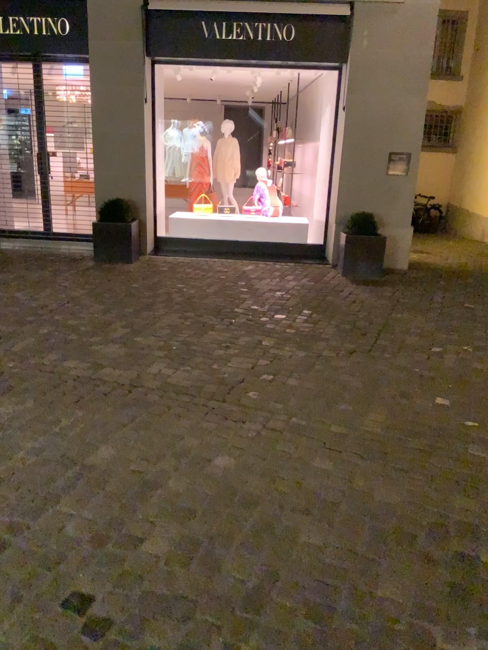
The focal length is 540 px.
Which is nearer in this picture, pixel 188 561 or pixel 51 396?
pixel 188 561

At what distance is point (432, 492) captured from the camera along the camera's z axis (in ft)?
7.77

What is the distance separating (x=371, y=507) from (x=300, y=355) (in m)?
1.81

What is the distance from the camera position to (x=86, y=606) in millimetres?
1675

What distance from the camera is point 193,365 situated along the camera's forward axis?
12.2ft

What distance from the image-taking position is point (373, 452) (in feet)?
8.84

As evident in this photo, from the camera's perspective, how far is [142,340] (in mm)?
4188

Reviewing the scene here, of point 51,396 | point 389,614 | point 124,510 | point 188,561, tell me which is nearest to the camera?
point 389,614

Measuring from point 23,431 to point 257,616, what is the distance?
63.3 inches

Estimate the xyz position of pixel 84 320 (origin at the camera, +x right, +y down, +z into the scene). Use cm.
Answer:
(-137, 2, 462)

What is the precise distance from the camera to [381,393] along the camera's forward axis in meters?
3.38

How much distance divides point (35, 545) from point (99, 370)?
5.65ft

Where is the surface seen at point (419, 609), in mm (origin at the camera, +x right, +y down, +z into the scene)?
(563, 932, 1721)

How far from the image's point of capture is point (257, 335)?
4.38 metres

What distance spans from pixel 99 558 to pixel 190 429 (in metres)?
1.03

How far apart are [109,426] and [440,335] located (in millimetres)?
2865

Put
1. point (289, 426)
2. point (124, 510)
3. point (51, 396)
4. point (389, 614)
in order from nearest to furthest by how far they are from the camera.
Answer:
point (389, 614)
point (124, 510)
point (289, 426)
point (51, 396)

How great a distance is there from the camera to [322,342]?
4.23 metres

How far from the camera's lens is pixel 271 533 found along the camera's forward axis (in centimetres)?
206

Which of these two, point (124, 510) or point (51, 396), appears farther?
point (51, 396)

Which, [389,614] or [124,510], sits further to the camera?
[124,510]

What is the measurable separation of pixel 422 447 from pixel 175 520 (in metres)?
1.35

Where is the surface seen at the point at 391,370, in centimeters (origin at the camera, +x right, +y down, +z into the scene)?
(103, 37, 373)
